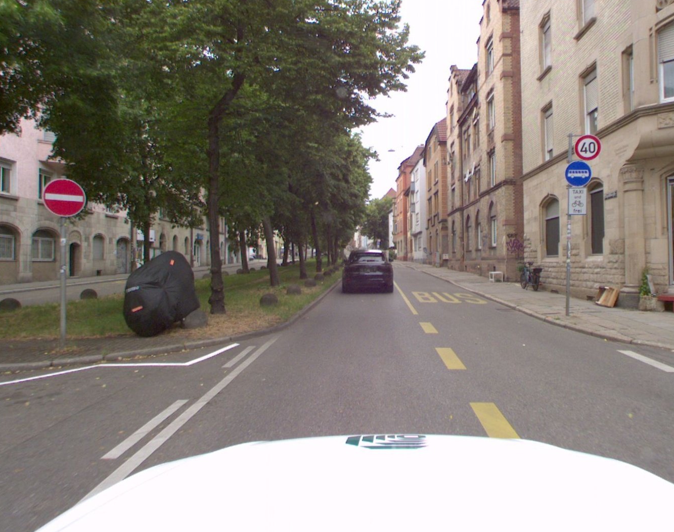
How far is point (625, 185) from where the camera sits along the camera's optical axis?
12.3 metres

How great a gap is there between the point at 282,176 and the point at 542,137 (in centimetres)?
1129

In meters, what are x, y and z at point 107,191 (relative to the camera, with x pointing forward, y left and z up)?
(10.94, 4.83, 1.59)

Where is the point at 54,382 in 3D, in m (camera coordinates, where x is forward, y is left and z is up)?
(6.51, 3.48, -1.42)

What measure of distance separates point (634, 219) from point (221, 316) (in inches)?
409

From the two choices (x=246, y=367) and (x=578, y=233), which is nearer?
(x=246, y=367)

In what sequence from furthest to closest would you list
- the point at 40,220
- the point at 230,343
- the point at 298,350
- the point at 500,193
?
the point at 40,220 → the point at 500,193 → the point at 230,343 → the point at 298,350

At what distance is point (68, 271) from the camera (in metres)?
31.4

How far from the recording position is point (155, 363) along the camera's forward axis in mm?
7297

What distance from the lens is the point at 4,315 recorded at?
479 inches

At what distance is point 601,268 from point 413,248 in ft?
171

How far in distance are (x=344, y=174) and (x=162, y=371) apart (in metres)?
18.9

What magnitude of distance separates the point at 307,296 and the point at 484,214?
1601 centimetres

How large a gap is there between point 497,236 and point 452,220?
13725 mm

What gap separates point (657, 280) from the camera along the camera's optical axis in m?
11.8

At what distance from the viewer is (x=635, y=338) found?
8206mm

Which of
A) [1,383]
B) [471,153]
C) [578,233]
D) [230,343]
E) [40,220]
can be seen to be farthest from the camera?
[471,153]

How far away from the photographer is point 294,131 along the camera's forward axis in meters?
9.67

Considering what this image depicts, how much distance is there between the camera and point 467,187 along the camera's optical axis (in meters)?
34.3

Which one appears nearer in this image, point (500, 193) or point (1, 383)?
point (1, 383)

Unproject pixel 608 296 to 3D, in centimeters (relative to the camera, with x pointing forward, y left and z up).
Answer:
(1262, -733, -82)

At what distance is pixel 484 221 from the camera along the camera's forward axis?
1100 inches

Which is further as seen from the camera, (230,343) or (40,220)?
(40,220)
